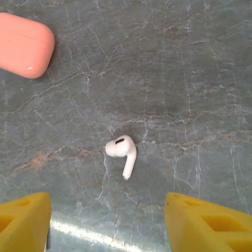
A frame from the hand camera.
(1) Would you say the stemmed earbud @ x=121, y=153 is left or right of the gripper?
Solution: right
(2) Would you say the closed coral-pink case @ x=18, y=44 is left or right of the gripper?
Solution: left
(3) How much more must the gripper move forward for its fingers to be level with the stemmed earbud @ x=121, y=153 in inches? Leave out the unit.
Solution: 2.2
